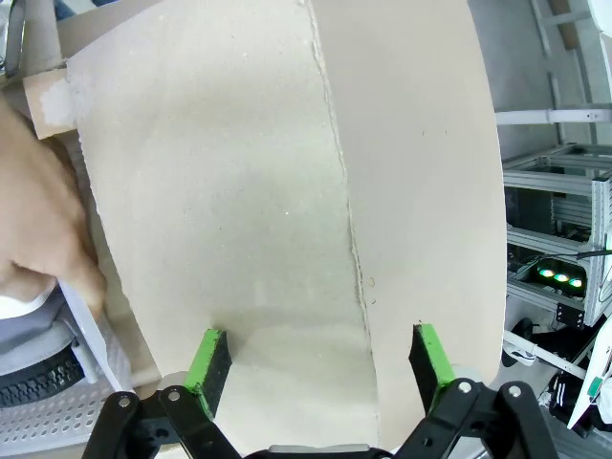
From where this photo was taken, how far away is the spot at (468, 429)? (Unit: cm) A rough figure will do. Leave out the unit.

9

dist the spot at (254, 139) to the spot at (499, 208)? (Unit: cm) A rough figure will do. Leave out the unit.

39

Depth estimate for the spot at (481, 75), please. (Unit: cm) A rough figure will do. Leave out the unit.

35

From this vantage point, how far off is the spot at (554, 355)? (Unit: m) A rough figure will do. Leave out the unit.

1.22

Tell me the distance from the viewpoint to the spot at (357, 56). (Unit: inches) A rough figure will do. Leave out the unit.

11

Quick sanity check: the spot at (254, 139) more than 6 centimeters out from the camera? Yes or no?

Yes.

